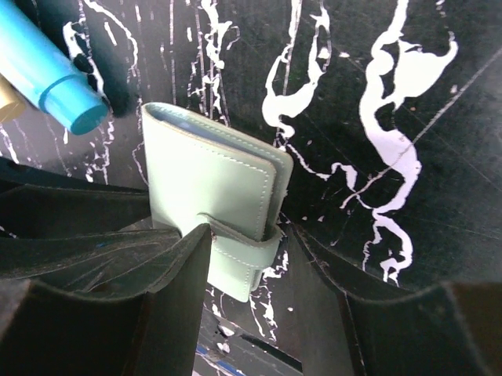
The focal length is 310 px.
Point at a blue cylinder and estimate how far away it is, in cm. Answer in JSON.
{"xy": [35, 66], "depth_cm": 16.0}
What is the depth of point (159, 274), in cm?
8.5
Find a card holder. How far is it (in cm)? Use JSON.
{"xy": [215, 175], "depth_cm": 14.1}
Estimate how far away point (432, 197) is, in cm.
11.2
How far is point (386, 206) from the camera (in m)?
0.123
